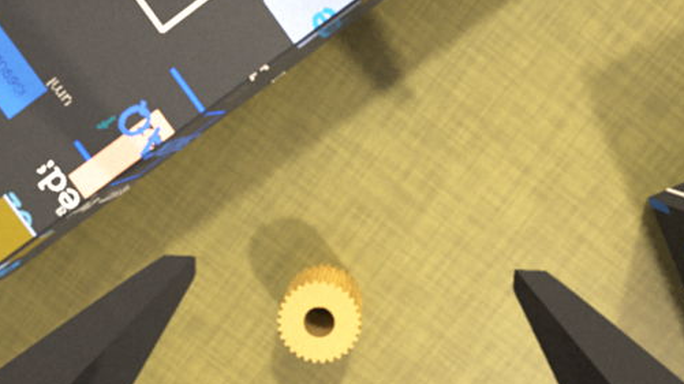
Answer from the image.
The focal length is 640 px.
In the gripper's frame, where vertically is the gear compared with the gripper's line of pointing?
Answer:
3.1 cm down
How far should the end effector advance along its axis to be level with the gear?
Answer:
3.6 cm
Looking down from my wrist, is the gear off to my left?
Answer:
Yes
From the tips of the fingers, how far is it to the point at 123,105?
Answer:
7.3 cm
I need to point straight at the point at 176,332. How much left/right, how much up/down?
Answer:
5.7 cm left, 3.9 cm down
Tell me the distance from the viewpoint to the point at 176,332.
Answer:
20.5 cm
